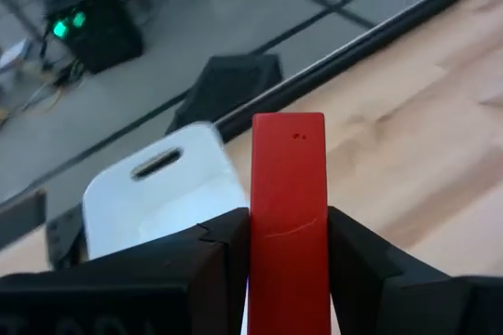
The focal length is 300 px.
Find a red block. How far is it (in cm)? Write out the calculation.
Position in the image: (290, 288)
Edges: (251, 223), (326, 223)
Size in the image = 326 - 251 = 75 px
Physical size ~ 2.3 cm
Depth = focal length * physical size / size in the image = 300 * 2.3 / 75 = 9.2 cm
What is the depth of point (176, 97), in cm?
190.3
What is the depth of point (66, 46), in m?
2.19
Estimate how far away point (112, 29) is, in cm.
216.9
